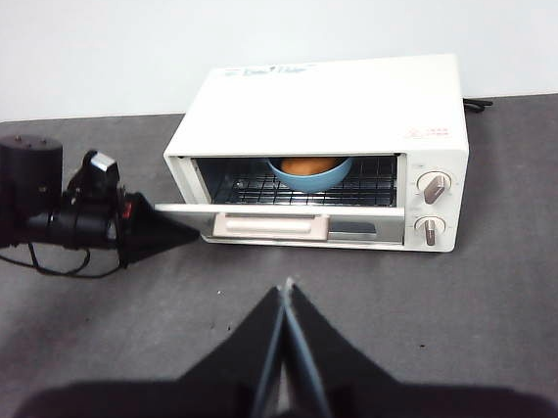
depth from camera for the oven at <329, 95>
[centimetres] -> 57.8 centimetres from the camera.
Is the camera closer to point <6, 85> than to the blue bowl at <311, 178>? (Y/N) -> N
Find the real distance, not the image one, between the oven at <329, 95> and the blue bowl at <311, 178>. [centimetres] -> ~11.3 centimetres
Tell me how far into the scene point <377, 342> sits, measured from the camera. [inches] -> Point <377, 342> sits about 21.6 inches away.
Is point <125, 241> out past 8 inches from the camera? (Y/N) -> Y
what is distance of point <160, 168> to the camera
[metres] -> It's 0.856 metres away.
